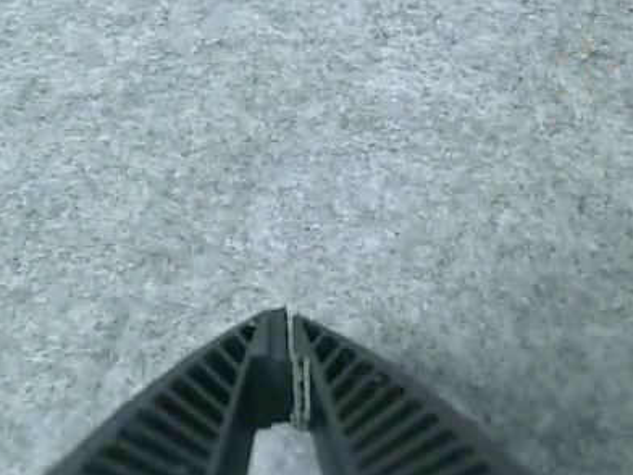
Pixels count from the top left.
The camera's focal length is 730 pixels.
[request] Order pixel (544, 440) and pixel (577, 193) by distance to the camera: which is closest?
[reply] Pixel (544, 440).
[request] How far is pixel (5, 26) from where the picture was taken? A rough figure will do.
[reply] 248 mm.
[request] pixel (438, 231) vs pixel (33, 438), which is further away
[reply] Pixel (438, 231).
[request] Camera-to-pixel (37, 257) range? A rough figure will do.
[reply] 206 mm.
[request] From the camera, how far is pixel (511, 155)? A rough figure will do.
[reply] 223 mm.
